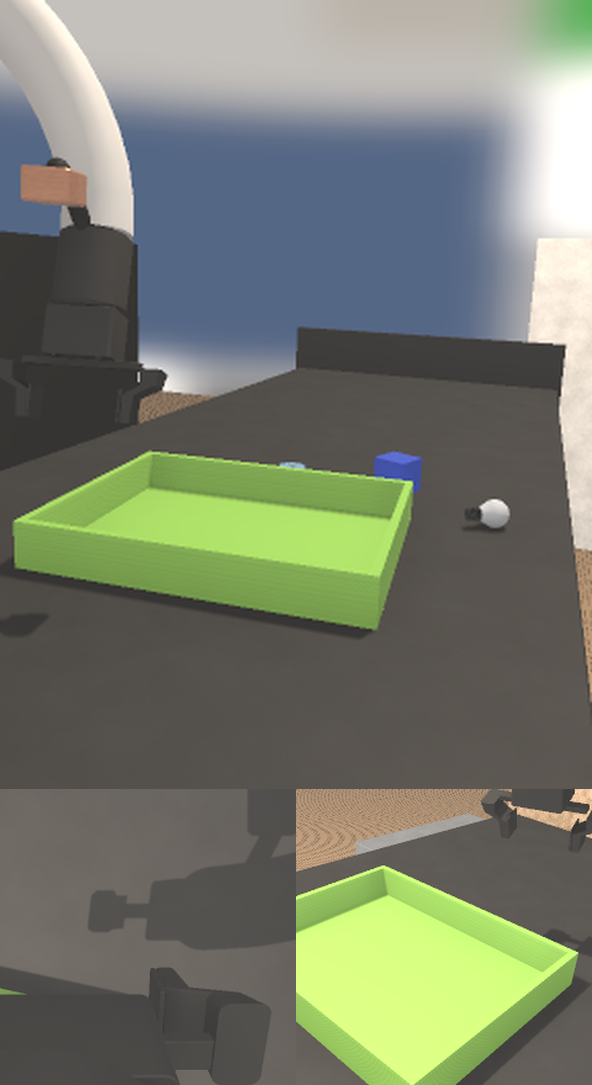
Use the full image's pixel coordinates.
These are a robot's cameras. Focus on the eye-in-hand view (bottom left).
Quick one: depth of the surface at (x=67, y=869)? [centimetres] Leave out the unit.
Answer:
29.7
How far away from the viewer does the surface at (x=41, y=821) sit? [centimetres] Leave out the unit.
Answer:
29.5
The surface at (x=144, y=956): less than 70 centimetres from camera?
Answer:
Yes.
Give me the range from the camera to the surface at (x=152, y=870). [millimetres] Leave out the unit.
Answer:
308
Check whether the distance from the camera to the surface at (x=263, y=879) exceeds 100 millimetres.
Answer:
Yes.
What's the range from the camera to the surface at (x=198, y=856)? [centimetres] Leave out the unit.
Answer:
31.5
